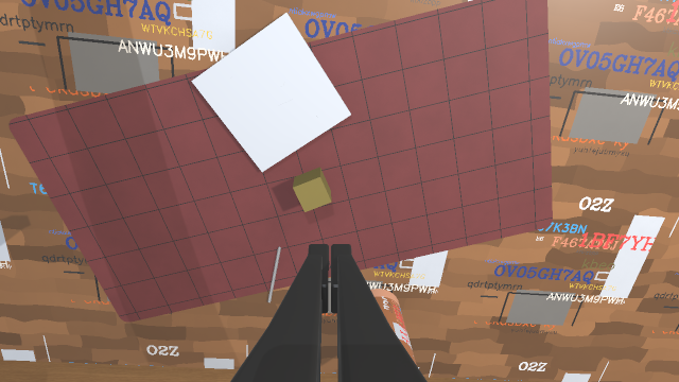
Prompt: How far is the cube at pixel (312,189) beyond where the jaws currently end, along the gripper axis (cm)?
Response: 26.1 cm

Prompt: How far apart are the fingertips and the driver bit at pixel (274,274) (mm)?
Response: 361 mm

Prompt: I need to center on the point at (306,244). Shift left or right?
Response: left

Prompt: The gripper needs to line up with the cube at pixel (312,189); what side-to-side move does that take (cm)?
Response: left: 1.9 cm

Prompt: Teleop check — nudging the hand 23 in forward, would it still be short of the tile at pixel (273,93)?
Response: no

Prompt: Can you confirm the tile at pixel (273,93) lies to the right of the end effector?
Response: no

